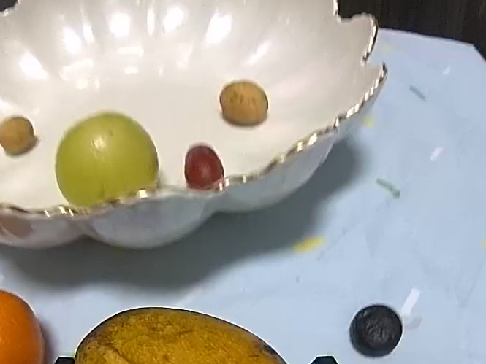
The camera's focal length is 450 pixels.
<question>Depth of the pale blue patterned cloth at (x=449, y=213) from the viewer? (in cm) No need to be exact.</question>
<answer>About 21 cm from the camera.</answer>
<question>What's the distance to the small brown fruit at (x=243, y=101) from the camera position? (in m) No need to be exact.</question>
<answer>Somewhere near 0.24 m.</answer>
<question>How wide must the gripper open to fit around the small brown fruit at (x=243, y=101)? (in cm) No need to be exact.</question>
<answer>I'd estimate 3 cm.</answer>
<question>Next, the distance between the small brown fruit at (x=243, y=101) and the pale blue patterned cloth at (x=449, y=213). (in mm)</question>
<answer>It comes to 128 mm.</answer>
